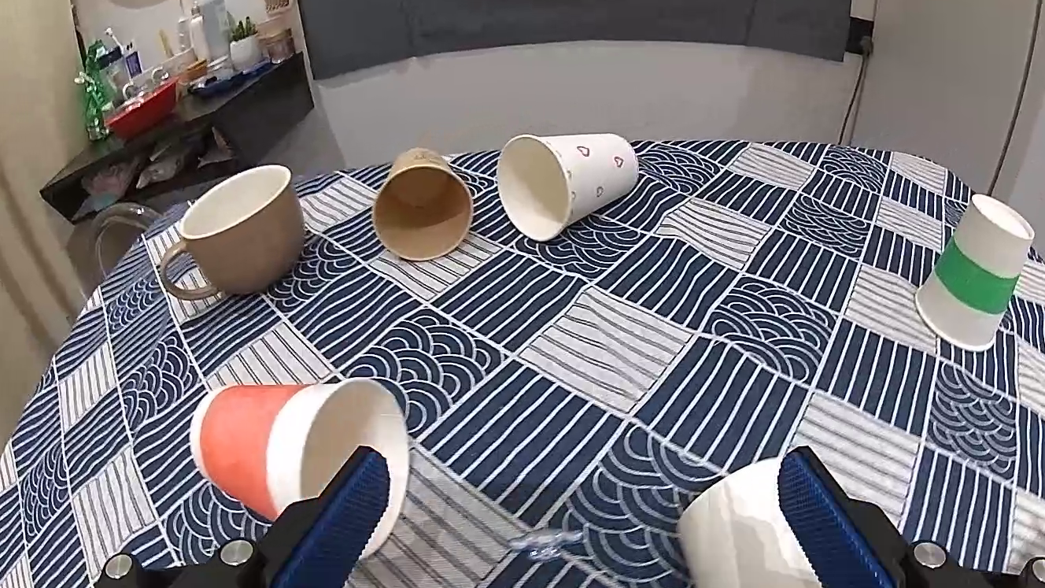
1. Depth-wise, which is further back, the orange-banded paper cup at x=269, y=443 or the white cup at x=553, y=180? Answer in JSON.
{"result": "white cup"}
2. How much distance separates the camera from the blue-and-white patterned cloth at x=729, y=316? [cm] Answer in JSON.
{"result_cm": 28.9}
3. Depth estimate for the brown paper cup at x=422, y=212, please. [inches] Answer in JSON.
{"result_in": 13.7}
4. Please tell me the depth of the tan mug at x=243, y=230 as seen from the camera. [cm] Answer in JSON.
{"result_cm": 26.8}
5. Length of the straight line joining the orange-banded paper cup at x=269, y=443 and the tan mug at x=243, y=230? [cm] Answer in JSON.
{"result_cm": 19.7}
